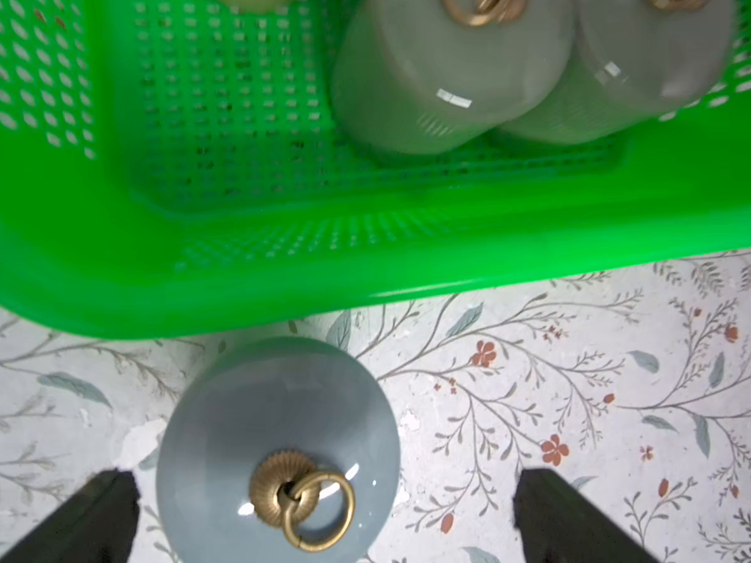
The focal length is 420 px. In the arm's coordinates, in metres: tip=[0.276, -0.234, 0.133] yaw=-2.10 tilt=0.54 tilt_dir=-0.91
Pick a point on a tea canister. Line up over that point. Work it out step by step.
Tea canister: at (279, 468)
Where the gripper would land: (312, 432)
Gap right in the picture: about -0.010 m
Gap up in the picture: about -0.008 m
Picture right, in the arm's axes = (cos(yaw), sin(yaw)) = (cos(-2.10), sin(-2.10)) = (-0.505, -0.863)
Picture up, in the arm's axes = (-sin(yaw), cos(yaw)) = (0.863, -0.505)
Move = gap right * picture right + gap up * picture up = -0.010 * (-0.505, -0.863) + (-0.008) * (0.863, -0.505) = (-0.002, 0.013) m
Goal = tip + move = (0.276, -0.234) + (-0.002, 0.013) = (0.274, -0.221) m
Distance to move = sqrt((-0.002)^2 + 0.013^2) = 0.013 m
Lined up already (within 0.02 m)? 0.013 < 0.02, so yes
